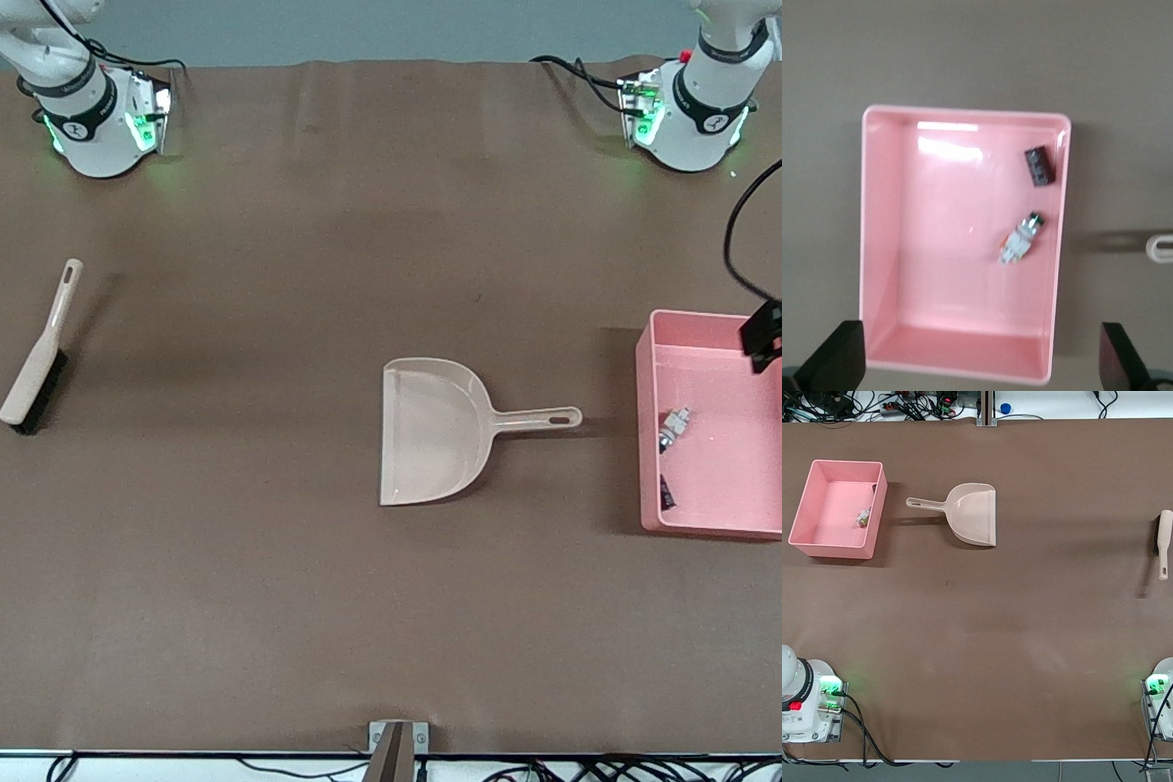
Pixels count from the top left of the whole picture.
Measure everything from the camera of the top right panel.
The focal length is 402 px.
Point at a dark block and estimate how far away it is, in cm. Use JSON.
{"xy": [1039, 166], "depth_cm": 53.5}
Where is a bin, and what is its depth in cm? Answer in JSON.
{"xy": [879, 254], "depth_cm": 53.0}
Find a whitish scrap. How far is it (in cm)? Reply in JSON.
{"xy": [1019, 240], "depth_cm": 54.8}
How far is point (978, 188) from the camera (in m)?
0.567
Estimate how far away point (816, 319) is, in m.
0.605
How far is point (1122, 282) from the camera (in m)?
0.563
